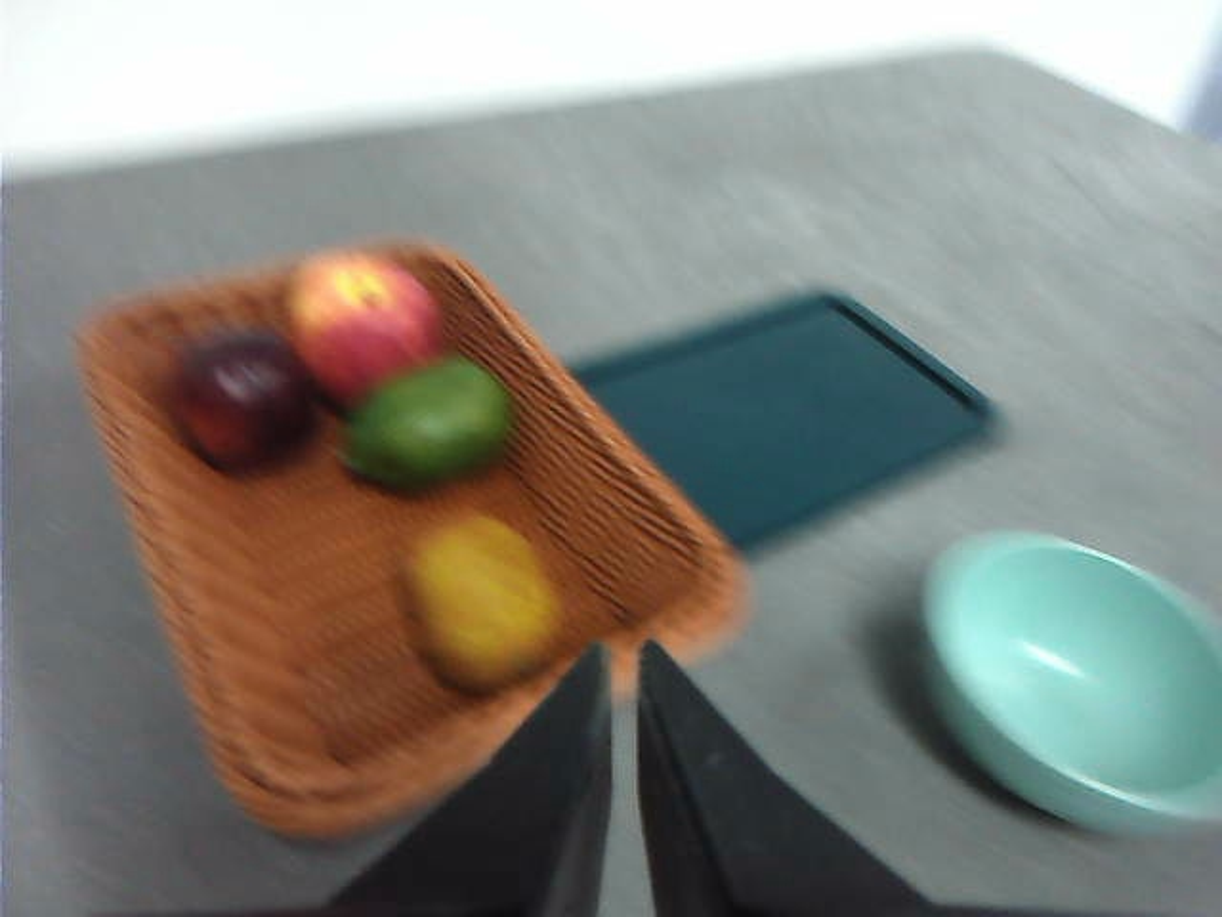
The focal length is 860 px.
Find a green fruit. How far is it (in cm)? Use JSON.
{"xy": [428, 425], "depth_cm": 39.5}
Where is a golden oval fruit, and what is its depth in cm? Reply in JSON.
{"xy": [482, 598], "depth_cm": 32.8}
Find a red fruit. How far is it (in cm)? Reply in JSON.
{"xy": [359, 318], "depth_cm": 41.4}
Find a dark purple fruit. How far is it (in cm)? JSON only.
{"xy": [241, 396], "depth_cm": 39.0}
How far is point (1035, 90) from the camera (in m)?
0.994
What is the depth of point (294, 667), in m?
0.347
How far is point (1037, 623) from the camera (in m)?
0.393
